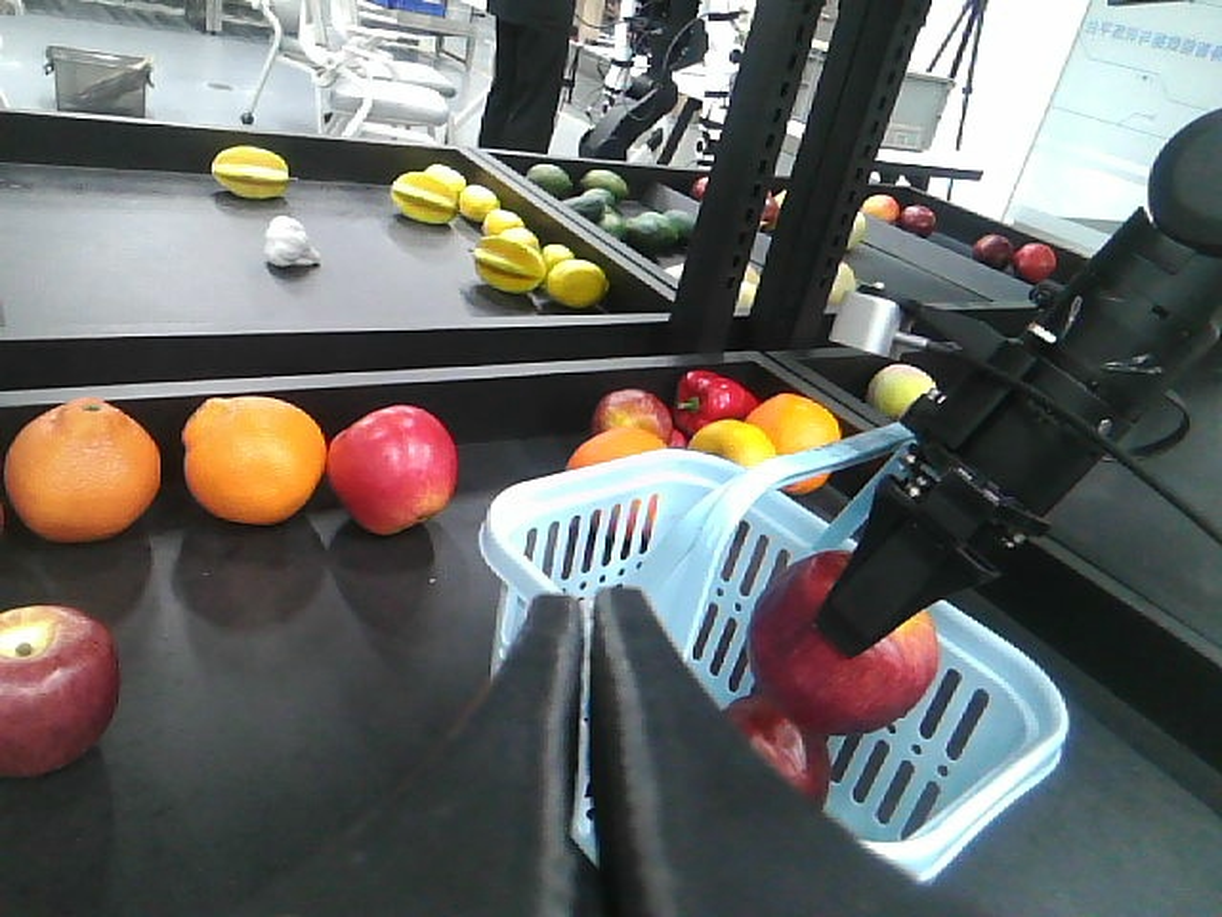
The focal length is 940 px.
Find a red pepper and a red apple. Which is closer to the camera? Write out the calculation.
Red pepper: at (707, 396), depth ~ 93.9 cm
Red apple: at (58, 654), depth ~ 46.2 cm
Depths: 46.2 < 93.9
Answer: red apple
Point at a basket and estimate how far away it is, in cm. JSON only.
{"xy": [919, 784], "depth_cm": 51.5}
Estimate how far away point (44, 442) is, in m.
0.607
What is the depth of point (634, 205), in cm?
178.8
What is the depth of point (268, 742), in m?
0.527
